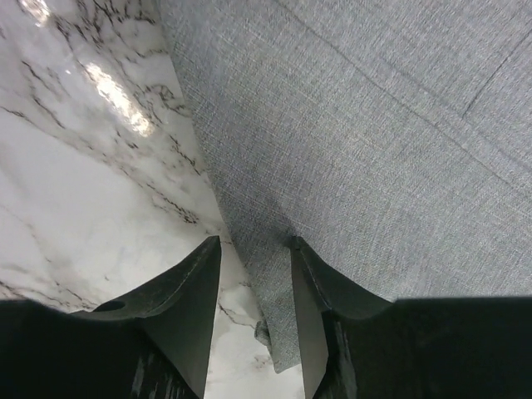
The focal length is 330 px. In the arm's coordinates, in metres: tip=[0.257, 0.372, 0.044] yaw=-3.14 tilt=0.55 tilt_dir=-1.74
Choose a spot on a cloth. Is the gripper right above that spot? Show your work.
Cloth: at (362, 128)
Where the gripper would land: (252, 227)
Gap right in the image ≈ 0.054 m
Gap up in the image ≈ 0.049 m
Image right, in the arm's axes = (cos(yaw), sin(yaw)) = (cos(-3.14), sin(-3.14)) = (-1.000, -0.002)
Image up, in the arm's axes = (-sin(yaw), cos(yaw)) = (0.002, -1.000)
Move = gap right · image right + gap up · image up = 0.054 · (-1.000, -0.002) + 0.049 · (0.002, -1.000) = (-0.054, -0.049) m
Target = tip + move = (0.257, 0.372) + (-0.054, -0.049) = (0.203, 0.323) m
Length of the move = √((-0.054)² + (-0.049)²) = 0.073 m
Lined up (within 0.02 m)? 0.073 ≥ 0.02, so no
